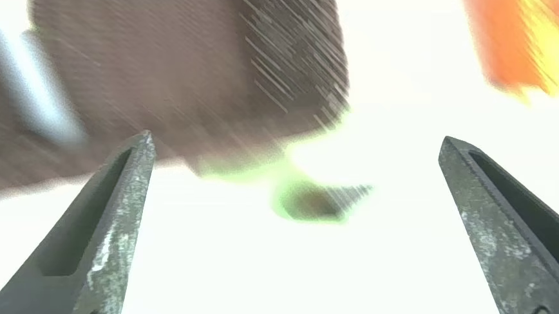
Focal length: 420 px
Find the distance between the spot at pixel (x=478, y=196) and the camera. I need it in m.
0.105

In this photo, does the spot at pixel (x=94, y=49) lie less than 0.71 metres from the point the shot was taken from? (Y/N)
Y

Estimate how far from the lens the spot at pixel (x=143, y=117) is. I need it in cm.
31.3

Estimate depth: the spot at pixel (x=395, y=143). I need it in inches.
16.0

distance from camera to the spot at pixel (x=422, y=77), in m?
0.434

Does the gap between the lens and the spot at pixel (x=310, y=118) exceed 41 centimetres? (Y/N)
N

